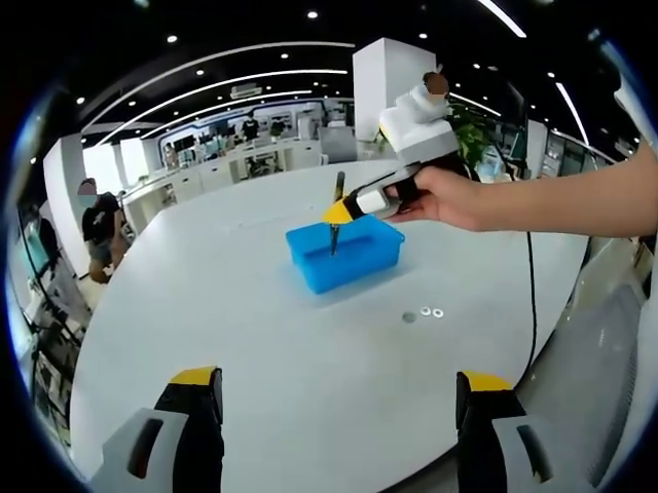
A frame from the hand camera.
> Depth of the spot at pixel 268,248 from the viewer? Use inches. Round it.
17 in
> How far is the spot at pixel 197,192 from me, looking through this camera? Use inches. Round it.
79 in
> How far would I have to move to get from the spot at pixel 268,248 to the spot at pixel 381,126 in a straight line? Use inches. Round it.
13 in
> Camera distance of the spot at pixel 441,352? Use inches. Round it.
9 in
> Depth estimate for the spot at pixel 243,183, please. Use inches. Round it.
36 in
